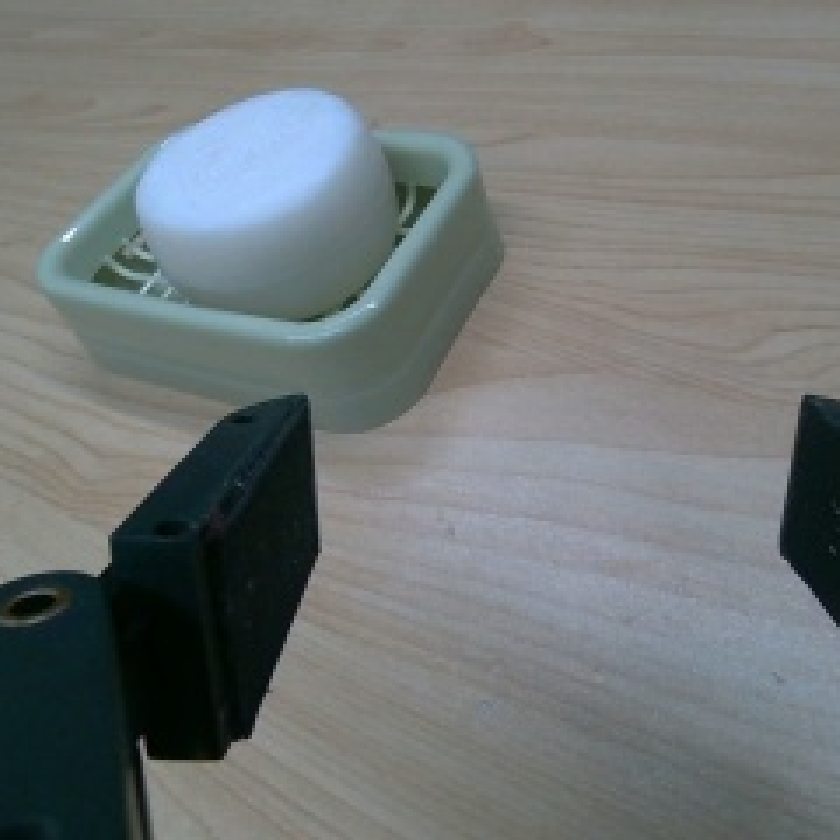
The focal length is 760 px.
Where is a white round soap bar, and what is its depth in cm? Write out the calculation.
Location: (264, 183)
Endpoints: (163, 267), (382, 158)
Apparent size = sqrt((382 - 163)^2 + (267 - 158)^2) = 245 px
True size ≈ 6.2 cm
Distance from the camera = focal length * true size / apparent size = 760 * 6.2 / 245 = 19.2 cm
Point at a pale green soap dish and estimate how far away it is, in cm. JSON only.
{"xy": [411, 334], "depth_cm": 19.2}
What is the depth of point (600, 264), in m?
0.220
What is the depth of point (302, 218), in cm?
18.3
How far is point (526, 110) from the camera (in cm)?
27.8
